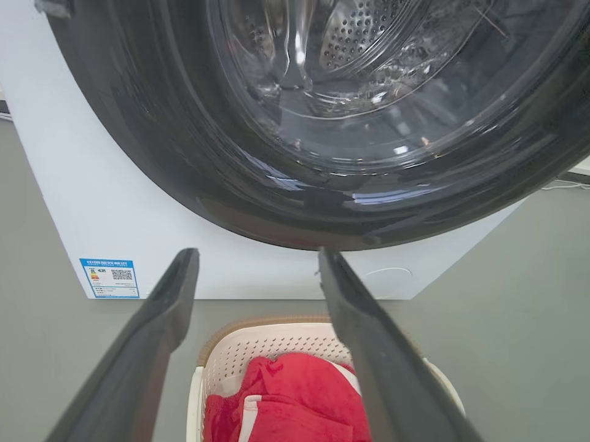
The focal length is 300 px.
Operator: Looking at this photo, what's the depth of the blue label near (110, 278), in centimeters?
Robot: 41.0 cm
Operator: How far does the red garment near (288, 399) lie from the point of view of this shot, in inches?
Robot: 15.0 in
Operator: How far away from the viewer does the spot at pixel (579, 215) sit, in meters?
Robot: 1.220 m
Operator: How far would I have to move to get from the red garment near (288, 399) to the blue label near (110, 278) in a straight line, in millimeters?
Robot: 300 mm
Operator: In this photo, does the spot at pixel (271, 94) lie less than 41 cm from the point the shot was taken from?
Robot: yes
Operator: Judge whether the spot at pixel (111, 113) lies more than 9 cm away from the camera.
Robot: yes
